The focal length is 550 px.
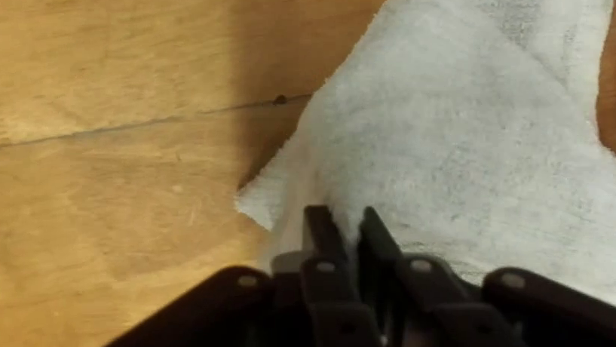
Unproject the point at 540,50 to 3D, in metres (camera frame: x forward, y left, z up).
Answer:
(0.258, -0.102, 0.055)

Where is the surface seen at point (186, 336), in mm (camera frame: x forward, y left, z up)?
(100, 22, -30)

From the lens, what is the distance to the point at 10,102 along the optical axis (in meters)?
0.254

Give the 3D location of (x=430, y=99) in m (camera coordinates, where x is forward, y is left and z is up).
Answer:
(0.183, -0.038, 0.024)

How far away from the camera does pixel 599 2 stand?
10.32 inches

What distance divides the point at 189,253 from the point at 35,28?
133 mm

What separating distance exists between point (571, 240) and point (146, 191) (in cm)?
18.3

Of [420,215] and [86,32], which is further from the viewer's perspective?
[86,32]

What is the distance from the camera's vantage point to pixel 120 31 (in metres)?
0.253

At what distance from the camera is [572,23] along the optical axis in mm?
259

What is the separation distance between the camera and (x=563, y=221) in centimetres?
17.6

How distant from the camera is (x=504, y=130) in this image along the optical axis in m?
0.185

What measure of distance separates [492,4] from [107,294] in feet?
0.753

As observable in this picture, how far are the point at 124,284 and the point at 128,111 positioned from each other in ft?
0.291

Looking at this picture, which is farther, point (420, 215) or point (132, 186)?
point (132, 186)

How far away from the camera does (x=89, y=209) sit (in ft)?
0.877

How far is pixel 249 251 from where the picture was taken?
0.915ft

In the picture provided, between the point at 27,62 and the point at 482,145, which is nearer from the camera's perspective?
the point at 482,145

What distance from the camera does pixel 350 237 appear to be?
0.157 meters

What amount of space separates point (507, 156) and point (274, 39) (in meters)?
0.127
